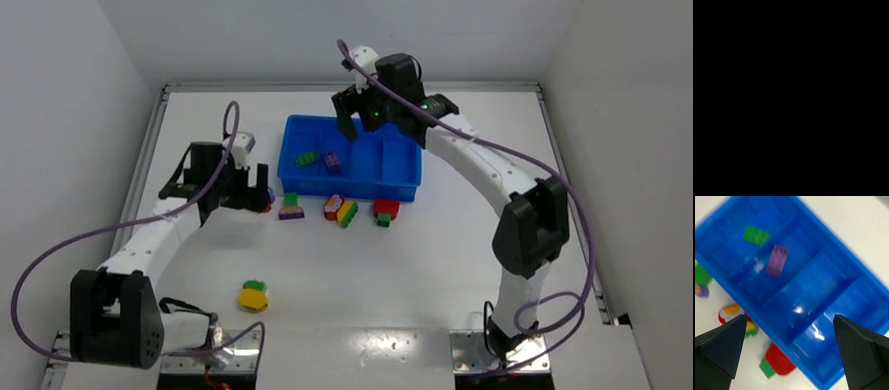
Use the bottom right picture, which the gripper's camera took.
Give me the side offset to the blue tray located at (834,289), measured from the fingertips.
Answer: For the blue tray located at (834,289): 3.7 inches right.
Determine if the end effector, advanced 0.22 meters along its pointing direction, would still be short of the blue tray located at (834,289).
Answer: No
